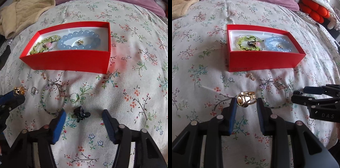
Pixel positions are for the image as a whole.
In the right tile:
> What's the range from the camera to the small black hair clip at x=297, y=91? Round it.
19 cm
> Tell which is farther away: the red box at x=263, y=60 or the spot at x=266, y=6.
The spot at x=266, y=6
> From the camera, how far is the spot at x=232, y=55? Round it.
13 cm
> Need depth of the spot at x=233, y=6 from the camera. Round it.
24 cm
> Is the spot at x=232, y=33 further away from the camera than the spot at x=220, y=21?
No
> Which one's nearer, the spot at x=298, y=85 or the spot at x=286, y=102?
The spot at x=286, y=102
